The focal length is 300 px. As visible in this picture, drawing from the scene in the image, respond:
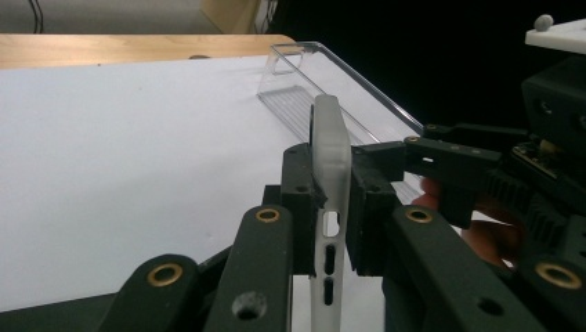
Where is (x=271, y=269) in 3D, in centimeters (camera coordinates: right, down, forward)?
(-0.4, 1.9, 5.6)

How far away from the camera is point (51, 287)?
18.7 cm

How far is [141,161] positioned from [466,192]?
260 millimetres

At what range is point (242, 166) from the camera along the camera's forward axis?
31.6cm

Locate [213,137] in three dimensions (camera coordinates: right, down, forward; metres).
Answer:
(-0.087, -0.031, 0.330)

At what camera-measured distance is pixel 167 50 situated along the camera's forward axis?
451 mm

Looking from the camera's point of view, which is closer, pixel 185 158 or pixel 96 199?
pixel 96 199

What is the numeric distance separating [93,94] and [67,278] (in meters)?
0.196

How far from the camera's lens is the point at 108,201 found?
23.8 centimetres

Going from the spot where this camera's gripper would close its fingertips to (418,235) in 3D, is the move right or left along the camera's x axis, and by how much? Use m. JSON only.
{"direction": "right", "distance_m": 0.017}

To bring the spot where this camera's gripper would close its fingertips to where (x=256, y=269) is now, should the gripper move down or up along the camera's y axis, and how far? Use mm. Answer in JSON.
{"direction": "down", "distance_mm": 17}

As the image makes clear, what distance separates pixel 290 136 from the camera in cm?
37.9

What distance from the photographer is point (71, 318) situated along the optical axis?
172mm

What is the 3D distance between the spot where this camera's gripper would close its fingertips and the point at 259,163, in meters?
0.221

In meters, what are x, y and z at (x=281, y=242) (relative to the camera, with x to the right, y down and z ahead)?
(-0.003, 0.016, 0.064)

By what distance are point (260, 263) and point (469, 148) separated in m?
0.136

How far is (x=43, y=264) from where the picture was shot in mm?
194

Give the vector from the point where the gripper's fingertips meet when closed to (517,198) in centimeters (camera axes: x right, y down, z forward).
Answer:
(9.1, 1.3, 2.2)

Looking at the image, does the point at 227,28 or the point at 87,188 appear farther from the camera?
the point at 227,28

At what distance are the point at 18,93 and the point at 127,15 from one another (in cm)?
192.9

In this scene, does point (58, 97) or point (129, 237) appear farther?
point (58, 97)

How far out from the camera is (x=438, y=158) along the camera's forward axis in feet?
0.512

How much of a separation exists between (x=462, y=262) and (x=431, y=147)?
113 mm

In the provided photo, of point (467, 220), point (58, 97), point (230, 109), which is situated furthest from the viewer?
point (230, 109)

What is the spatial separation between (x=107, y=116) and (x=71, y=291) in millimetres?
172

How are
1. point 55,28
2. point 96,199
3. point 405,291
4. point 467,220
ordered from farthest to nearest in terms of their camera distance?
point 55,28, point 96,199, point 467,220, point 405,291

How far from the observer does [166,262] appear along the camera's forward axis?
61mm
